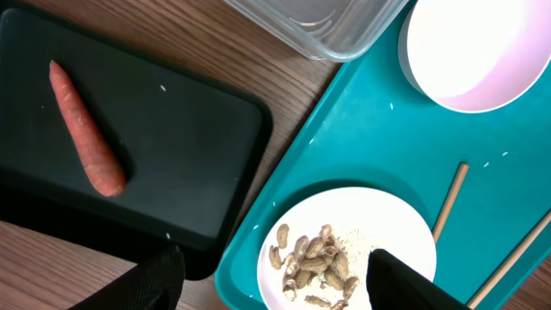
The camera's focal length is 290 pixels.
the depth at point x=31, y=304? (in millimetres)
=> 326 mm
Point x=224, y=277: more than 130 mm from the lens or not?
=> yes
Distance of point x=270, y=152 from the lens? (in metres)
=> 0.292 m
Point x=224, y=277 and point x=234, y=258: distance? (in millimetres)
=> 22 mm
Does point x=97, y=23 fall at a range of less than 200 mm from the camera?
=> no
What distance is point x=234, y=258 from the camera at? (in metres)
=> 0.316 m
